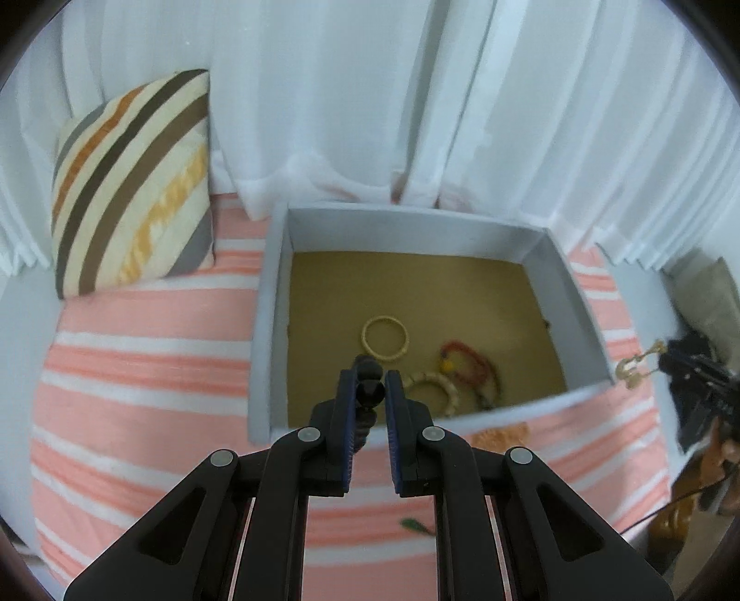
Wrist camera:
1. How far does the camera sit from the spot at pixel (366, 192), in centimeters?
The depth is 44.5 centimeters.
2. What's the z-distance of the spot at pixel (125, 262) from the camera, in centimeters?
Around 32.6 centimeters.
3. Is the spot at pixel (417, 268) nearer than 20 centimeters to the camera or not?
no
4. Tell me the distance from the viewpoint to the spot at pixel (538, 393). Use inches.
I'd say 14.8 inches.
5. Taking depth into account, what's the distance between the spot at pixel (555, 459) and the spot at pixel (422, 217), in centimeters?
They're about 42.8 centimeters apart.
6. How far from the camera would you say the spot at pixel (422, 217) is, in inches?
Depth: 16.2 inches.
